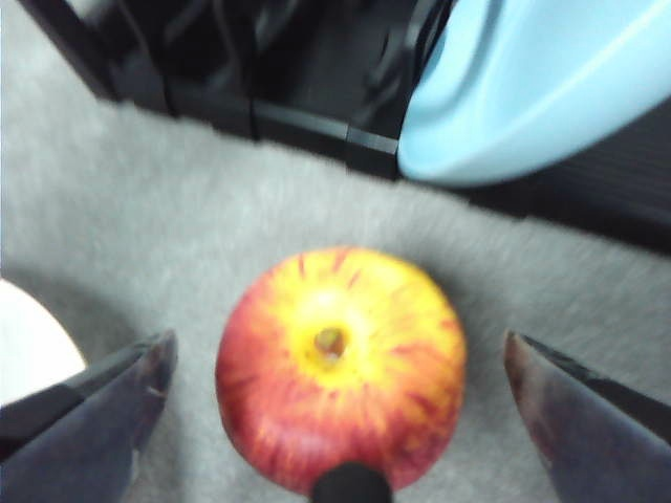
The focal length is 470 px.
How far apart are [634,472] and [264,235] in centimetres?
15.7

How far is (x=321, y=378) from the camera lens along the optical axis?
116 millimetres

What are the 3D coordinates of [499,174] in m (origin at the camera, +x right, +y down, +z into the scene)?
(0.039, -0.019, 0.119)

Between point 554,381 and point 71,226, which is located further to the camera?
point 71,226

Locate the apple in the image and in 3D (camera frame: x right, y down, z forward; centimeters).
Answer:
(341,367), at (-0.1, 2.9, 11.7)

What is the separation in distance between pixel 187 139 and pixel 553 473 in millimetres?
206

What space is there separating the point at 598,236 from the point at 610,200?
1.8 cm

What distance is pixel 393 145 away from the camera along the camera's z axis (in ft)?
0.634

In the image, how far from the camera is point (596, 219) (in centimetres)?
18.4

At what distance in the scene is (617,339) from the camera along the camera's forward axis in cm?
17.4

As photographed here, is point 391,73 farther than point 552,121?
Yes

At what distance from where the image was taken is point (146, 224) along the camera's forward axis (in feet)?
0.705

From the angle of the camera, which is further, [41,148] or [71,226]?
[41,148]

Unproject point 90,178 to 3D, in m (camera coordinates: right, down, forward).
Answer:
(-0.122, -0.034, 0.229)

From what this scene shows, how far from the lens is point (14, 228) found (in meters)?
0.221

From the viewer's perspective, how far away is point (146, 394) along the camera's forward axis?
11.2cm

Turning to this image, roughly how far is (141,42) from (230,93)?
0.133 feet

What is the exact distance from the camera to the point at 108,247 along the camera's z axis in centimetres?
21.1
